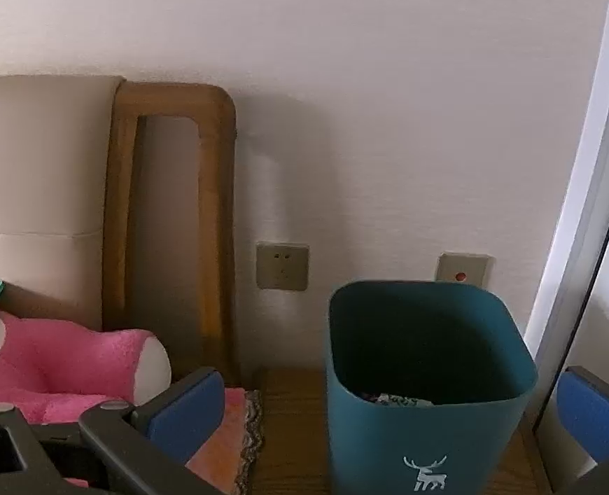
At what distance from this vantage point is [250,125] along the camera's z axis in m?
0.718

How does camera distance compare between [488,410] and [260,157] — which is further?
[260,157]

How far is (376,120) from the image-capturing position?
706 mm

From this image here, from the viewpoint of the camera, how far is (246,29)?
2.145ft

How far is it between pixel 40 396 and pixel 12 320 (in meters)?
0.165

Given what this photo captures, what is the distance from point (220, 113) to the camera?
2.090 ft

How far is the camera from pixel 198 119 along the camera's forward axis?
0.638 m

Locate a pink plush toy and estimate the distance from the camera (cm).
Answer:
(41, 361), 62.1 cm

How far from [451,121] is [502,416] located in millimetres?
415

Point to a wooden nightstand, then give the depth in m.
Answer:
(293, 452), 0.745 m

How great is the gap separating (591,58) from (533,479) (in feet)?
2.099

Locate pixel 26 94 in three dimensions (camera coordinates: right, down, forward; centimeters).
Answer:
(-38.9, -20.3, 62.2)

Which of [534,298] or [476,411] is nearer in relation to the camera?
[476,411]

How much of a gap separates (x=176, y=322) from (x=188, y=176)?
0.748 feet

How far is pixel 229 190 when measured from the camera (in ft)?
2.269

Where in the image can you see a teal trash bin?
[430,403]

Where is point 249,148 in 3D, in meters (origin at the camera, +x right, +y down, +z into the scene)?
(-0.080, -0.141, 0.735)

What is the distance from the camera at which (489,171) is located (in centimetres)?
73.0

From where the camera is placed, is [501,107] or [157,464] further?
[501,107]

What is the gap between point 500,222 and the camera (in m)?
0.768
